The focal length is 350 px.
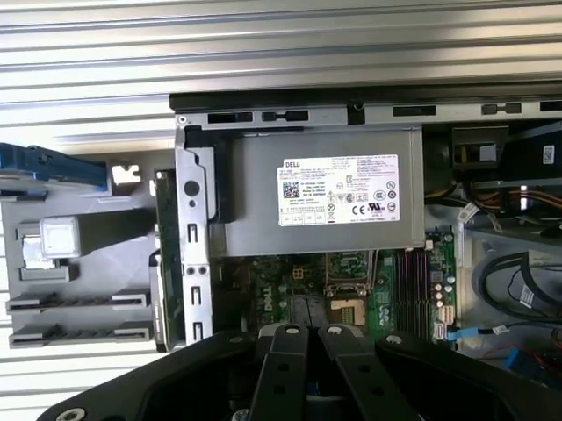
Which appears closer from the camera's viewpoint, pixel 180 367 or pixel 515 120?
pixel 180 367

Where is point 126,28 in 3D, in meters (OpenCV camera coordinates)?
(-0.165, -0.198, 0.365)

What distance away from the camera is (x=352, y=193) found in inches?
8.79

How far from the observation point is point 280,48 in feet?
1.204

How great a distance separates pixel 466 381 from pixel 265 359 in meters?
0.054

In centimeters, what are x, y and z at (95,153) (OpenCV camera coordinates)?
(-20.0, -6.5, 36.9)

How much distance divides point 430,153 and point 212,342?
33.7 cm

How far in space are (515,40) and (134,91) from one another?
0.410 meters

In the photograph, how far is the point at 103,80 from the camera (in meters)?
0.367

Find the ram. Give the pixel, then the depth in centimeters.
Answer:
(167, 250), 30.8 centimeters

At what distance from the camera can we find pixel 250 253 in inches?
8.84

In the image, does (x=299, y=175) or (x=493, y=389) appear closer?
(x=493, y=389)

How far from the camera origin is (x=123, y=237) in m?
0.315

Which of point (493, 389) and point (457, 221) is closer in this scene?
point (493, 389)

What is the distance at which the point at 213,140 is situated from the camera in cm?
20.9

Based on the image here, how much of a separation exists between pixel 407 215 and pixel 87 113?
0.342 m

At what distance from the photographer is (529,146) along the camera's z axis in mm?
253

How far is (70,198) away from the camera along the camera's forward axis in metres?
0.365
